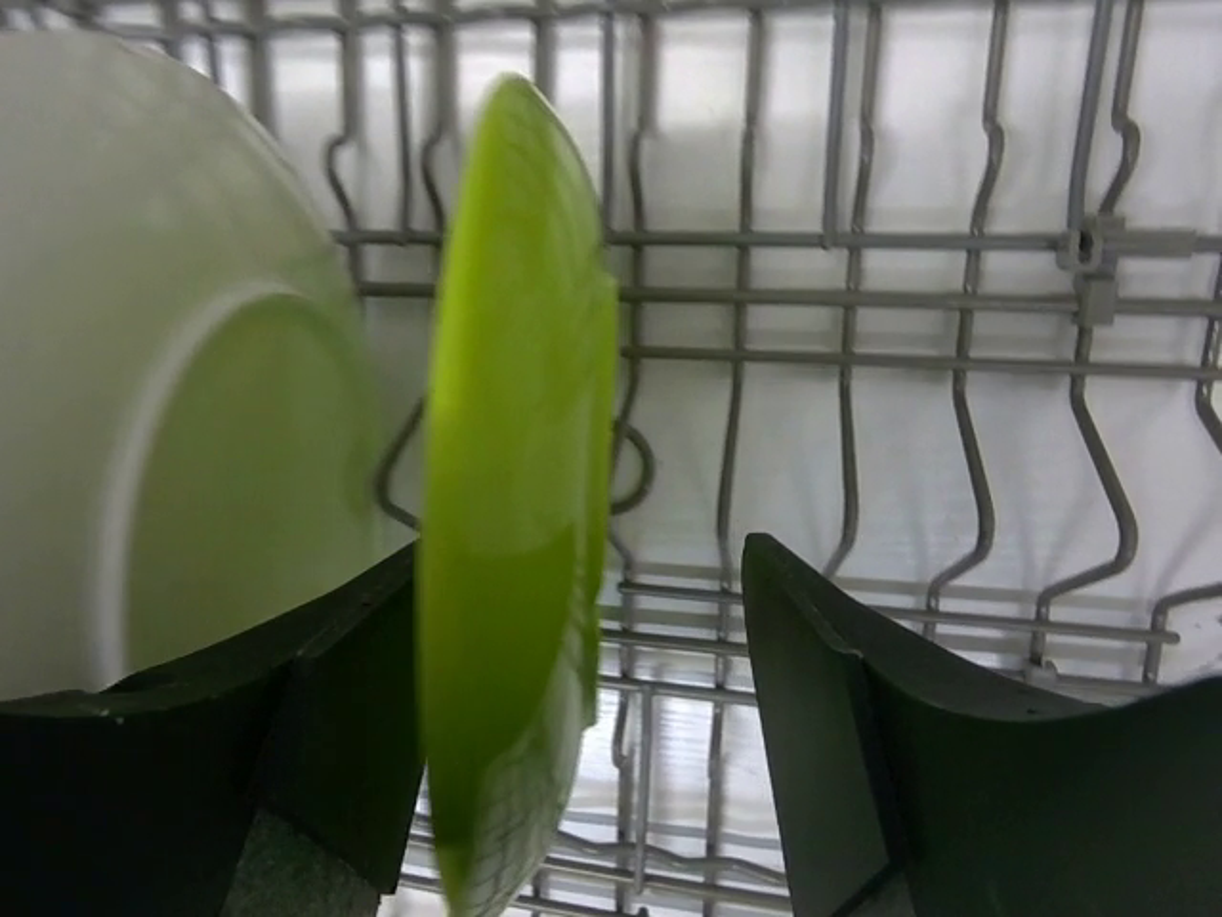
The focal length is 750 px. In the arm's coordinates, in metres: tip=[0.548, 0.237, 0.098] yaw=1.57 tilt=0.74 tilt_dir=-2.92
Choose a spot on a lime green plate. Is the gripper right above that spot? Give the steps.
Lime green plate: pixel (524, 348)
Spot straight below the gripper: (598, 549)
Error right in the picture ≈ 0.003 m
Error up in the picture ≈ 0.040 m
Picture right, in the arm's axes = (cos(yaw), sin(yaw)) = (cos(1.57), sin(1.57)) = (0.001, 1.000)
Picture up, in the arm's axes = (-sin(yaw), cos(yaw)) = (-1.000, 0.001)
Move = error right * picture right + error up * picture up = 0.003 * (0.001, 1.000) + 0.040 * (-1.000, 0.001) = (-0.040, 0.003) m
Goal = tip + move = (0.548, 0.237) + (-0.040, 0.003) = (0.508, 0.240) m
Length of the move = sqrt((-0.040)^2 + 0.003^2) = 0.040 m
Lined up (within 0.02 m)? 0.040 >= 0.02, so no
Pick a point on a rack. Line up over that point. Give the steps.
Rack: pixel (804, 297)
Spot straight below the gripper: (598, 549)
Error right in the picture ≈ 0.040 m
Error up in the picture ≈ 0.053 m
Picture right, in the arm's axes = (cos(yaw), sin(yaw)) = (cos(1.57), sin(1.57)) = (0.001, 1.000)
Picture up, in the arm's axes = (-sin(yaw), cos(yaw)) = (-1.000, 0.001)
Move = error right * picture right + error up * picture up = 0.040 * (0.001, 1.000) + 0.053 * (-1.000, 0.001) = (-0.053, 0.040) m
Goal = tip + move = (0.548, 0.237) + (-0.053, 0.040) = (0.495, 0.277) m
Length of the move = sqrt((-0.053)^2 + 0.040^2) = 0.066 m
Lined up before moving (within 0.02 m)? 0.066 >= 0.02, so no
